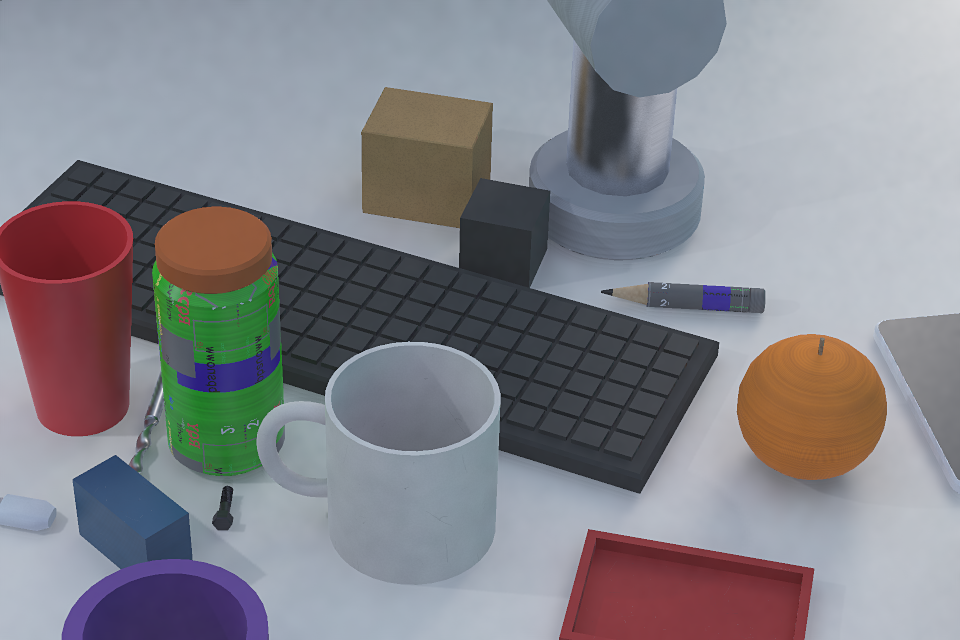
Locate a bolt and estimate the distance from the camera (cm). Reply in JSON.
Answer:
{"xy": [223, 513], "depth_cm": 108.5}

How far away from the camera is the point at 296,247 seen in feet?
4.13

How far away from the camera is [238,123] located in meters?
1.40

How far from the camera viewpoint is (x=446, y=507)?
40.66 inches

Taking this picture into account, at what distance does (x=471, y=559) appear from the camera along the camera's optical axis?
3.504 ft

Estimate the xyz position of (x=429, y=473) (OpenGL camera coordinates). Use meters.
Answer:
(-0.025, -0.075, -1.015)

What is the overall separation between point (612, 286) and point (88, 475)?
0.36m

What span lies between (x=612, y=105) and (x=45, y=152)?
1.262 ft

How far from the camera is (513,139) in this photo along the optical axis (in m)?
1.39

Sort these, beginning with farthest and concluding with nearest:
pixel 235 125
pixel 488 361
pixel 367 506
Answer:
1. pixel 235 125
2. pixel 488 361
3. pixel 367 506

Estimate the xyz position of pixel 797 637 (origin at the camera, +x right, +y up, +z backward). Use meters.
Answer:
(0.156, -0.156, -1.024)

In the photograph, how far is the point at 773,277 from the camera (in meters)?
1.27

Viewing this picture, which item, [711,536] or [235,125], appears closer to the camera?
[711,536]

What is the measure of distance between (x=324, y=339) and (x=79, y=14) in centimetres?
44.0

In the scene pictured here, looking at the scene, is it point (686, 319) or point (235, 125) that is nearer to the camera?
point (686, 319)

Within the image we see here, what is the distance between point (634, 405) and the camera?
3.773 ft

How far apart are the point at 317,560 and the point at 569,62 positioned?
0.52 m

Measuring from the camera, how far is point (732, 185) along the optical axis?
1.35 metres

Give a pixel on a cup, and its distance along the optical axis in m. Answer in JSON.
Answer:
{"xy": [71, 314], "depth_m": 1.081}
